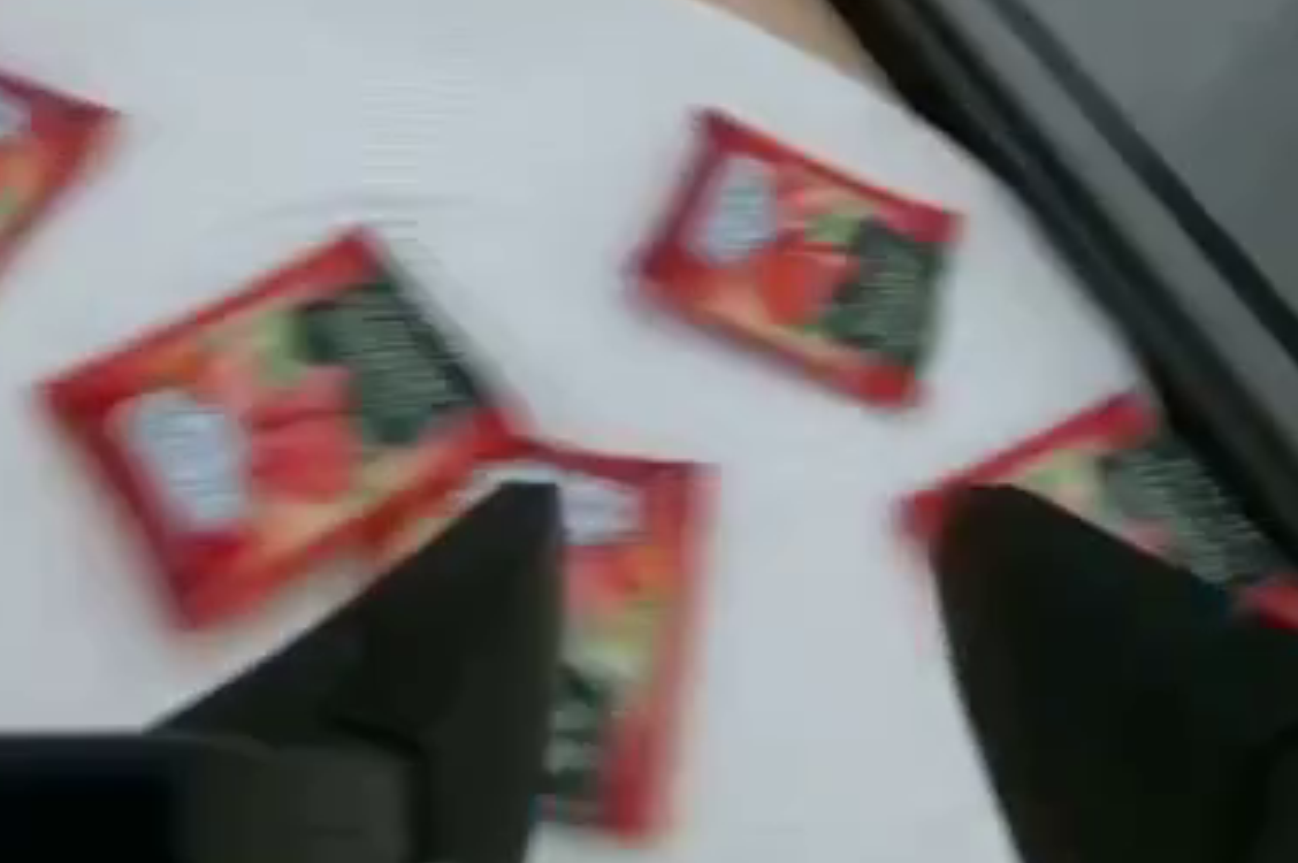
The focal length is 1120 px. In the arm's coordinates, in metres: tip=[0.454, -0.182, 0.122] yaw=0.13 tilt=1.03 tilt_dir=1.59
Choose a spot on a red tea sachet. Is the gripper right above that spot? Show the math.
Red tea sachet: pixel (288, 415)
Spot straight below the gripper: (577, 814)
Gap right in the picture ~ -0.064 m
Gap up in the picture ~ 0.072 m
Picture right, in the arm's axes = (cos(yaw), sin(yaw)) = (cos(0.13), sin(0.13)) = (0.992, 0.130)
Picture up, in the arm's axes = (-sin(yaw), cos(yaw)) = (-0.130, 0.992)
Move = gap right * picture right + gap up * picture up = -0.064 * (0.992, 0.130) + 0.072 * (-0.130, 0.992) = (-0.073, 0.063) m
Goal = tip + move = (0.454, -0.182) + (-0.073, 0.063) = (0.381, -0.119) m
Length of the move = sqrt((-0.073)**2 + 0.063**2) = 0.096 m
Lined up (within 0.02 m)? 0.096 >= 0.02, so no
